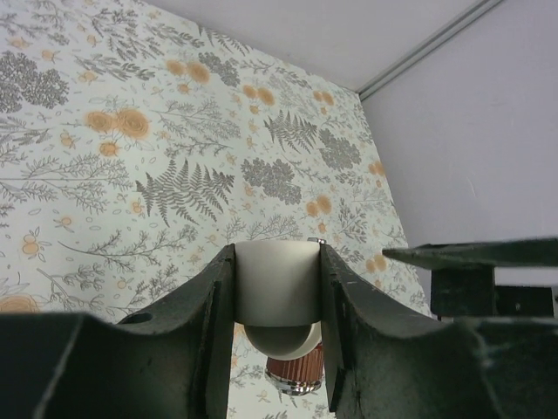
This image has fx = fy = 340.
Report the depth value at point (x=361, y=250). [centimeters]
around 69.2 centimeters

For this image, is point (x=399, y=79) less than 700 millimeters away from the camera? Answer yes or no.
no

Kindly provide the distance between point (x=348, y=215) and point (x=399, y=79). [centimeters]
around 44.4 centimeters

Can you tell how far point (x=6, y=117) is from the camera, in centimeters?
around 36.2 centimeters

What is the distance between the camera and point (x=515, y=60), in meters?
around 0.715 meters

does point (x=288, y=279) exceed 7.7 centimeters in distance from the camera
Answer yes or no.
yes

